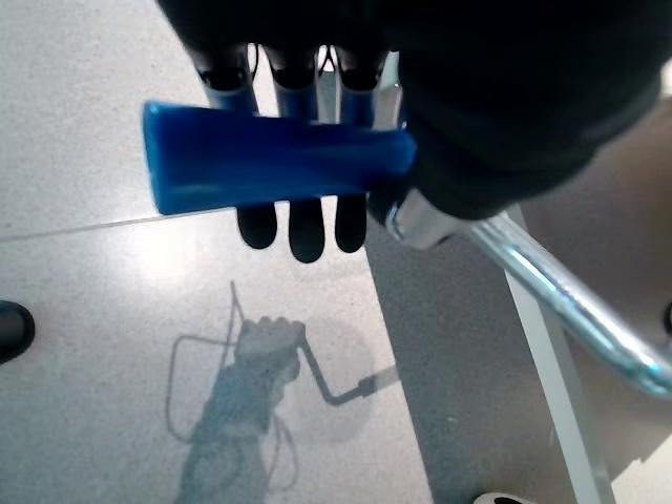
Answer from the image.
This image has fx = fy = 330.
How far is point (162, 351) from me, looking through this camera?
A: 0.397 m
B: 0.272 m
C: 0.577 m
A: 0.397 m
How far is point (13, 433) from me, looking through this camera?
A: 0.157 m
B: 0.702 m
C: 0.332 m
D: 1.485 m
C: 0.332 m
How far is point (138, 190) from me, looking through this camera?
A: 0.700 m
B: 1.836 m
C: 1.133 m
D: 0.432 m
D: 0.432 m
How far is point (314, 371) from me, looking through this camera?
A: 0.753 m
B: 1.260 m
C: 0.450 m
C: 0.450 m
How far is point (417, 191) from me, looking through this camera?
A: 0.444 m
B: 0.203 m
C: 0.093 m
C: 0.093 m
